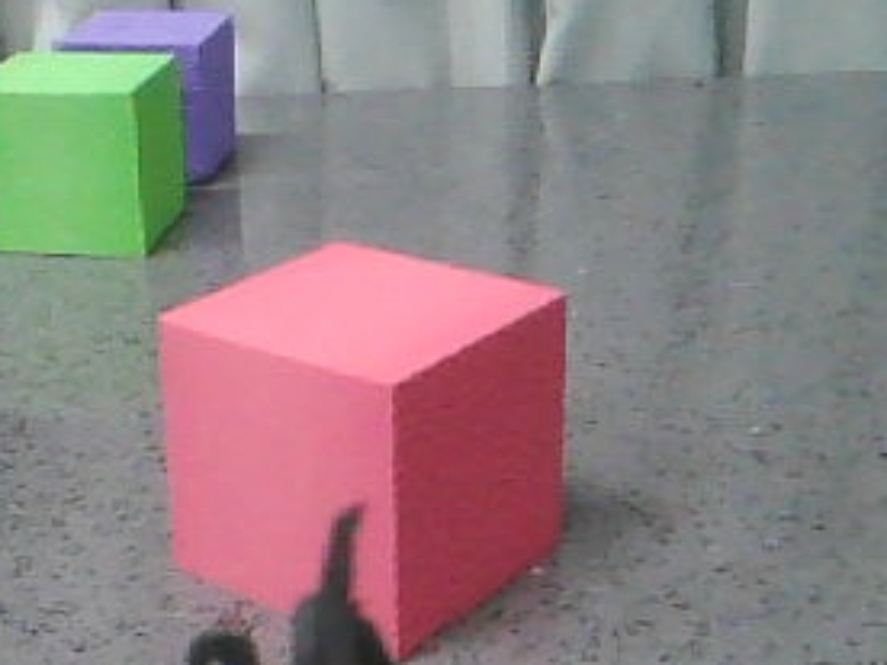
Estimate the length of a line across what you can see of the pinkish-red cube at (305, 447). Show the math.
Physical size ≈ 8.4 cm
Edge pixels: (165, 444), (563, 454)
Size in the image = √((563 − 165)² + (454 − 444)²) = 398 px
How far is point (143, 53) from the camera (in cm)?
57.3
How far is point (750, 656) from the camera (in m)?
0.299
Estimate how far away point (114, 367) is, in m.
0.456
